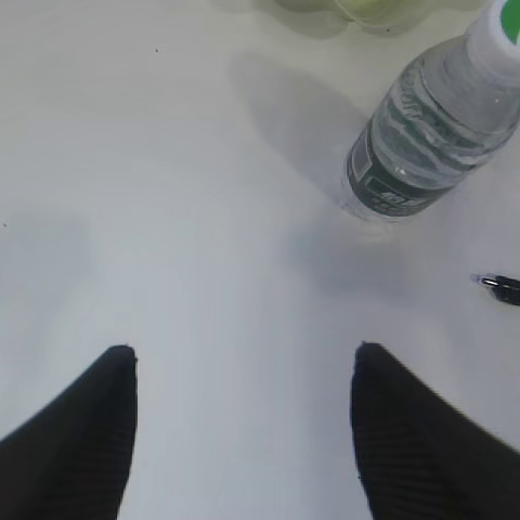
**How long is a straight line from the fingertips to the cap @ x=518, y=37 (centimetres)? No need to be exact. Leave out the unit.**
16

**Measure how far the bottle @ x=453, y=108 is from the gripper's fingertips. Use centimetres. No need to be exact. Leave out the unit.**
16

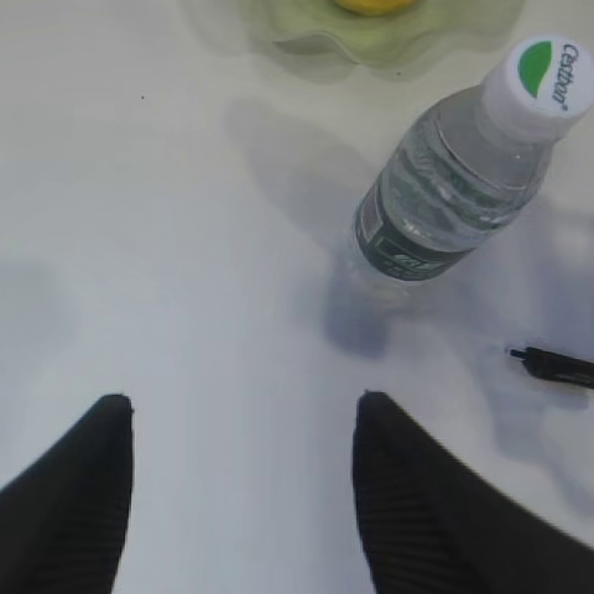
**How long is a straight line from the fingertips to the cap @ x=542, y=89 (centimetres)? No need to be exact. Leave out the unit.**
15

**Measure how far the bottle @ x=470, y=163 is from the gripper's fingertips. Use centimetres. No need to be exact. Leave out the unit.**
16

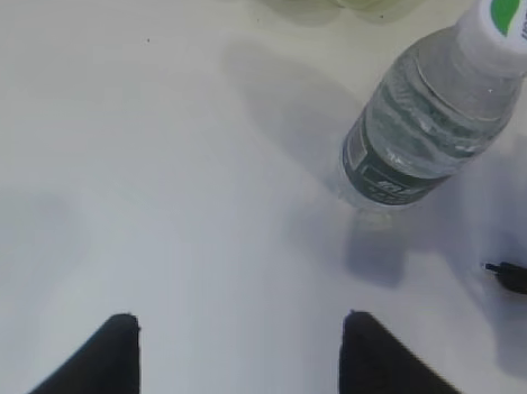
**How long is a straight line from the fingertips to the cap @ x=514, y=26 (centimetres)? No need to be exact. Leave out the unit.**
15

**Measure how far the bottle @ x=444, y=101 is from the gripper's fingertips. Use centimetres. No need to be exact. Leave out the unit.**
16

